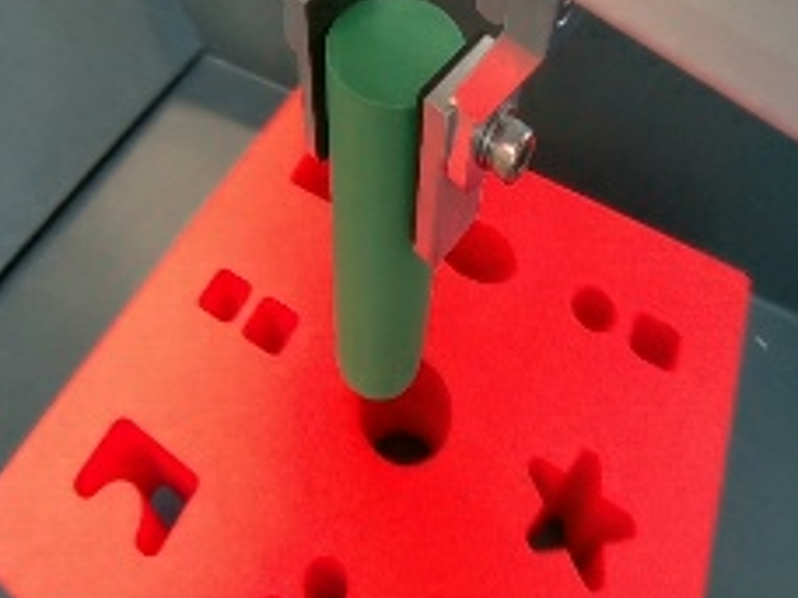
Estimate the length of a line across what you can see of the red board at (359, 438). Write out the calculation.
Actual span ~ 24.4 cm
Opposite edges: (65, 393), (719, 495)
Span in the image = sqrt((719 - 65)**2 + (495 - 393)**2) = 662 px
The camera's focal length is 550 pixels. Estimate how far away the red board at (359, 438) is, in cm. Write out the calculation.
Distance from the camera = focal length * actual span / span in the image = 550 * 24.4 / 662 = 20.3 cm
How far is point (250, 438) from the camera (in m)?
0.203
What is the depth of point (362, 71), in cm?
11.8
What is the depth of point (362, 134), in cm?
12.1
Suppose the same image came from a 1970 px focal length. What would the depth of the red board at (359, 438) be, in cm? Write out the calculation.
Distance from the camera = focal length * actual span / span in the image = 1970 * 24.4 / 662 = 72.6 cm
